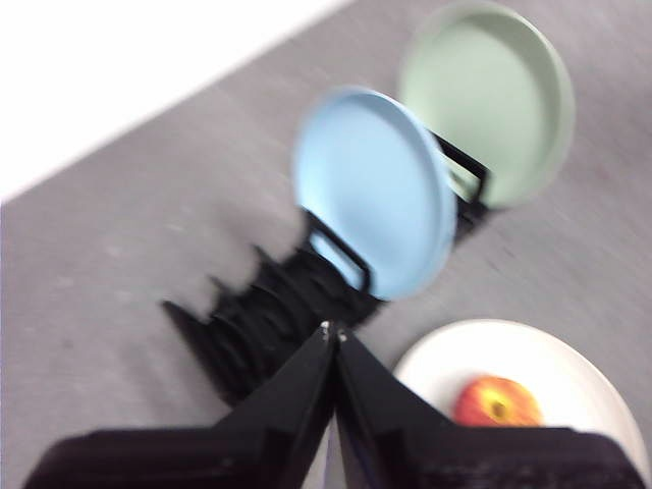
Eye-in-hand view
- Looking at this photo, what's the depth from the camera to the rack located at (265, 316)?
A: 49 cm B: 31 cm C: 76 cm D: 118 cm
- A
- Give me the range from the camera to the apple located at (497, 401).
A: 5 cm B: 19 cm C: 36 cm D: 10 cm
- C
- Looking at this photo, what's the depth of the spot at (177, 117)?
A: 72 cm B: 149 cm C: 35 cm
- A
